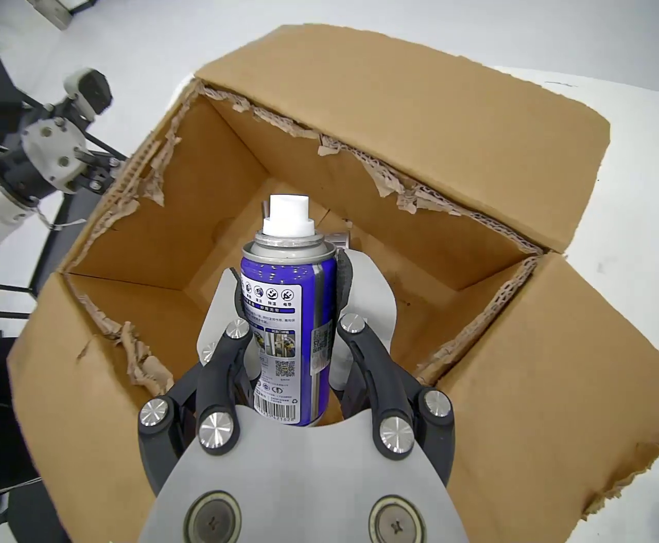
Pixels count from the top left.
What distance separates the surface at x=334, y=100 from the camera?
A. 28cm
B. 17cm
B.
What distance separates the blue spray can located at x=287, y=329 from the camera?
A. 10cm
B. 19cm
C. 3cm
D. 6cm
A.
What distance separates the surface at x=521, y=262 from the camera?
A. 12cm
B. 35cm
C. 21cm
A.
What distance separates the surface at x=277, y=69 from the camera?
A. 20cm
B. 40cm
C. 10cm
A.
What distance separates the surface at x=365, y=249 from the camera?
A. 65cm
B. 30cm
B.
